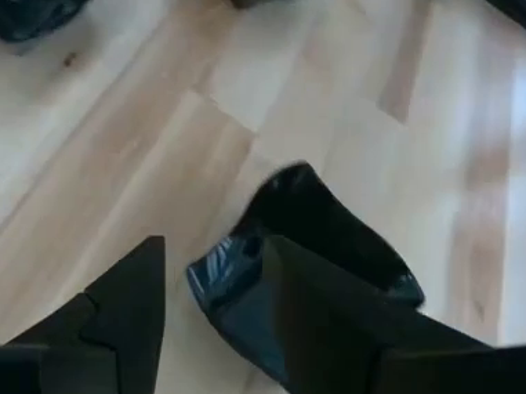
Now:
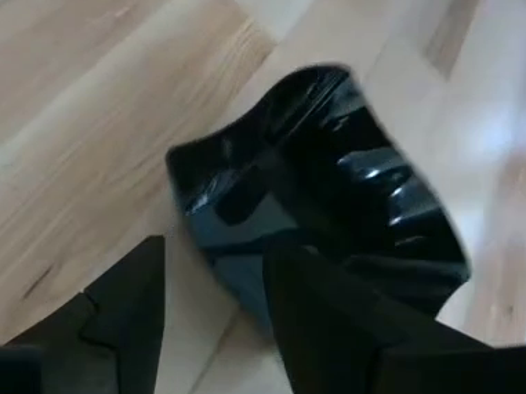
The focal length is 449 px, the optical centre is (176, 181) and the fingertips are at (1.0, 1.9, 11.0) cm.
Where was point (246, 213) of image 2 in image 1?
[251, 282]
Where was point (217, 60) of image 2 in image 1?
[212, 163]
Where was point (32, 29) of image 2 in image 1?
[79, 174]
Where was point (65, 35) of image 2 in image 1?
[99, 174]
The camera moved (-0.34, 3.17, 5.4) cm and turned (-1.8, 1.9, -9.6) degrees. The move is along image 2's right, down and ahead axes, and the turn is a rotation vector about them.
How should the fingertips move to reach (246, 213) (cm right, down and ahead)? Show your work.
Same point in image 1: (251, 282)
Lens distortion: small
Corrected for the turn = (251, 282) rotated by (1.8, -1.9, 9.6) degrees = (219, 277)
Parallax in y = 277 − 213 = 64 px
Pixels from centre = 277 − 181 = 96 px
Depth = (focal length × move down − pixels from centre × move ahead) / parallax = (449 × 3.17 − 96 × 5.4) / 64 = (1423.33 − 518.4) / 64 = 904.93 / 64 = 14.1 cm
Right of the camera = (x − centre x) × depth / focal length = (246 − 176) × 14.1 / 449 = 2.2 cm
Down from the camera = (y − centre y) × depth / focal length = (213 − 181) × 14.1 / 449 = 1.0 cm
From the fingertips = (right, down, depth) − fingertips = (2.2, 1.0, 14.1) − (1.0, 1.9, 11.0) = (1.2, -0.9, 3.1) cm
Would the fingertips close on that exact spot? no
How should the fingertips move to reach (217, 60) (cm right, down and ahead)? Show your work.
Same point in image 1: (212, 163)
Lens distortion: small
Corrected for the turn = (212, 163) rotated by (1.8, -1.9, 9.6) degrees = (201, 154)
Parallax in y = 154 − 60 = 94 px
Pixels from centre = 154 − 181 = -27 px
Depth = (focal length × move down − pixels from centre × move ahead) / parallax = (449 × 3.17 − (-27) × 5.4) / 94 = (1423.33 − (-145.8)) / 94 = 1569.13 / 94 = 16.7 cm
Right of the camera = (x − centre x) × depth / focal length = (217 − 176) × 16.7 / 449 = 1.5 cm
Down from the camera = (y − centre y) × depth / focal length = (60 − 181) × 16.7 / 449 = -4.5 cm
From the fingertips = (right, down, depth) − fingertips = (1.5, -4.5, 16.7) − (1.0, 1.9, 11.0) = (0.5, -6.4, 5.7) cm
Would the fingertips close on that exact spot? no
